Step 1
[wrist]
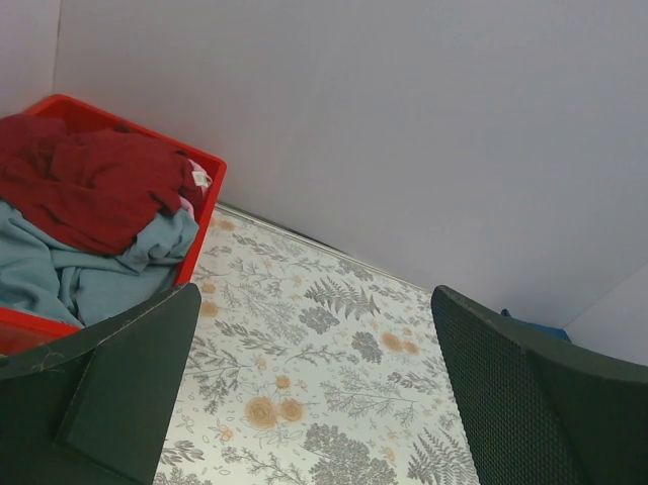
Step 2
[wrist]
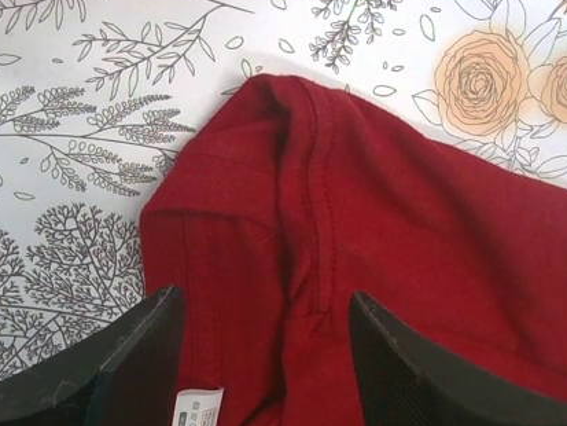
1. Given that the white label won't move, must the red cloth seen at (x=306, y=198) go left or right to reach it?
left
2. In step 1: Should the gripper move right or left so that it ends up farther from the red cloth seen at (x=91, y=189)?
right
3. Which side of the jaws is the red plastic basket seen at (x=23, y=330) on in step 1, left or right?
left
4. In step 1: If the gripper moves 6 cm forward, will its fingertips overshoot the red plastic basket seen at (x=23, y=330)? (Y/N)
N
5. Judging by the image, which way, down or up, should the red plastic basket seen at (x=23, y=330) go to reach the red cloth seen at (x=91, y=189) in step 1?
up
